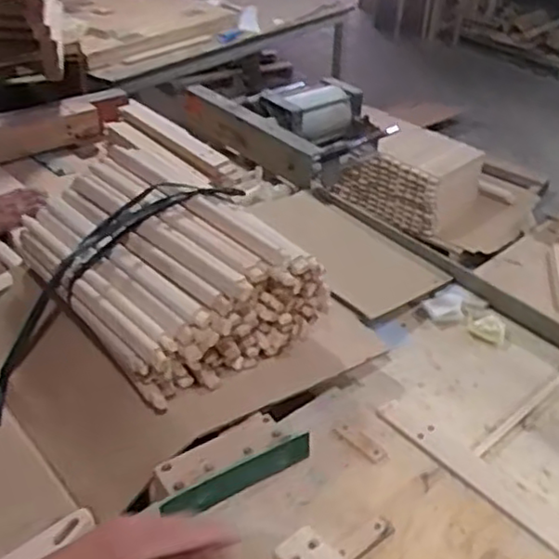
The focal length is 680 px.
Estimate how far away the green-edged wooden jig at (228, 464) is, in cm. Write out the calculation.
Endpoints: (146, 510), (302, 430)
True span ≈ 23.0 cm
Span in pixels = sqrt((302 - 146)^2 + (510 - 430)^2) = 175 px
Distance from the camera = focal length * true span / span in pixels = 680 * 23.0 / 175 = 89.4 cm
